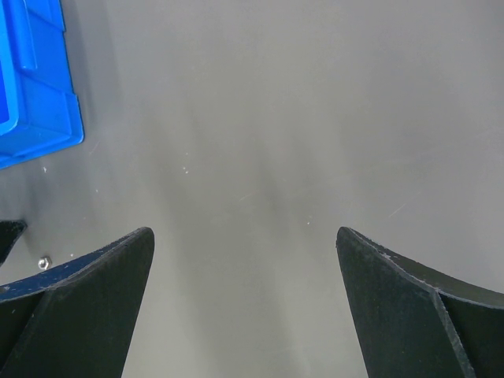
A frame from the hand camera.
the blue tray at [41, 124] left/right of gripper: left
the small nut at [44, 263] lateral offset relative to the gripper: left 23.7 cm
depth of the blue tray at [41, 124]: 29.1 cm
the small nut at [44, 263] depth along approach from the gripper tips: 8.5 cm
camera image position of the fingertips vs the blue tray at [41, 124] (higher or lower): lower
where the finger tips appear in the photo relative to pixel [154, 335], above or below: above
